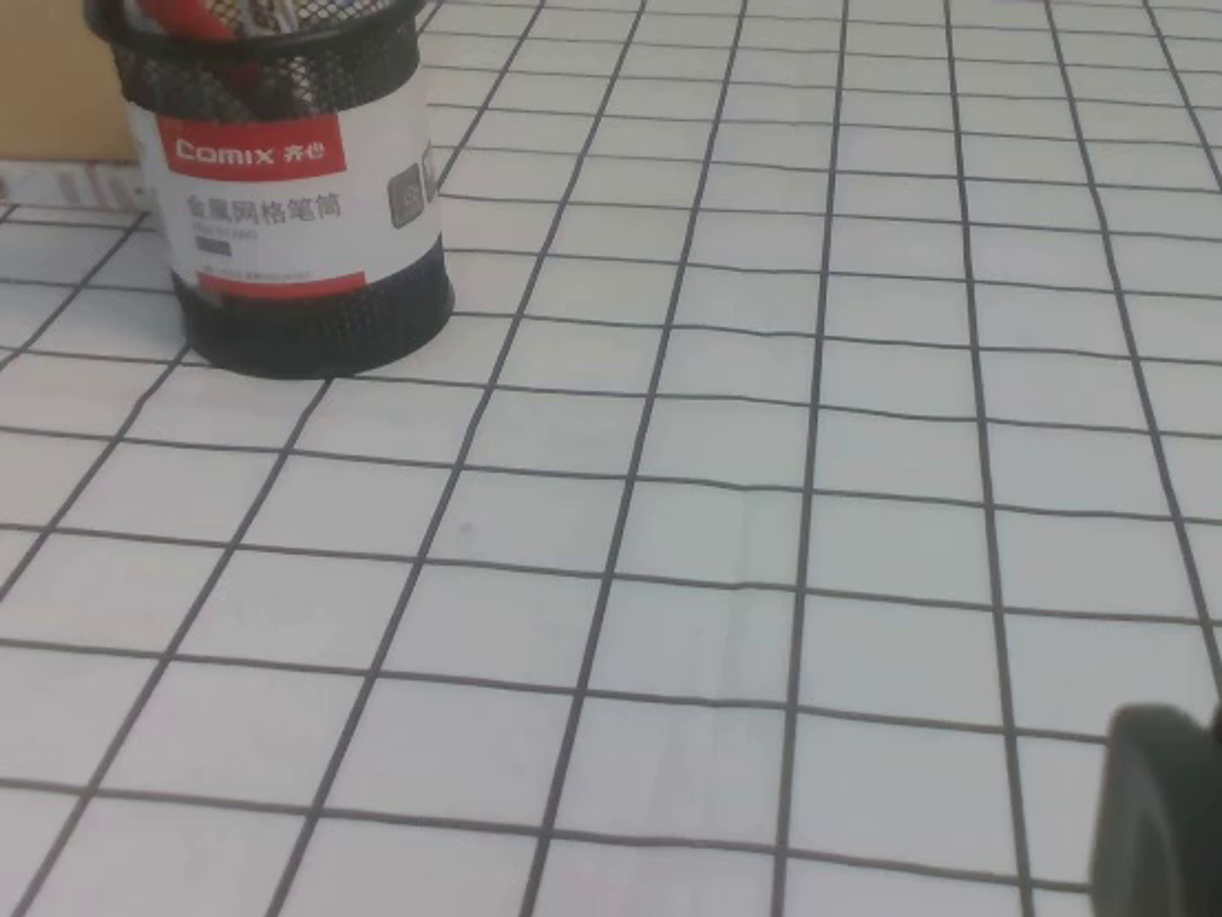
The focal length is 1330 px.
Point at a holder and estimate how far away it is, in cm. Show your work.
Location: (290, 199)
Edges: (150, 193), (432, 168)
Apparent size = √((432 − 150)² + (193 − 168)²) = 283 px
Physical size ≈ 7.6 cm
Distance = focal length × physical size ÷ apparent size = 1330 × 7.6 ÷ 283 = 35.7 cm
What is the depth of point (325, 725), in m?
0.29
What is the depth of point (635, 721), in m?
0.29
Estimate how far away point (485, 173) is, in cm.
50.1
